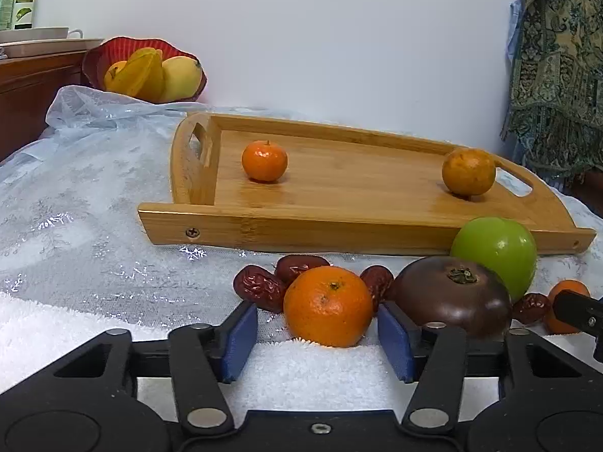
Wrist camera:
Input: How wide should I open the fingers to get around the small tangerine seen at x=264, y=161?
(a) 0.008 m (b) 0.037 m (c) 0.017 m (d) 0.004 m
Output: (b)
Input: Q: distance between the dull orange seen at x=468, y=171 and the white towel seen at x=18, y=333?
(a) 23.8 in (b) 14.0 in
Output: (b)
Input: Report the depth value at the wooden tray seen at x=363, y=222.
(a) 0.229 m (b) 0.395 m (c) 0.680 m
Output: (a)
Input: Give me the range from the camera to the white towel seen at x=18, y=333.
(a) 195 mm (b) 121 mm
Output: (b)
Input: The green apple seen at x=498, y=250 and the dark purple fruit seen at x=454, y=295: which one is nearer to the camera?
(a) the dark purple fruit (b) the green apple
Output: (a)
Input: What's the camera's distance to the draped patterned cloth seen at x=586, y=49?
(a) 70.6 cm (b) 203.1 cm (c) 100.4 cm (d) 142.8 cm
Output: (a)
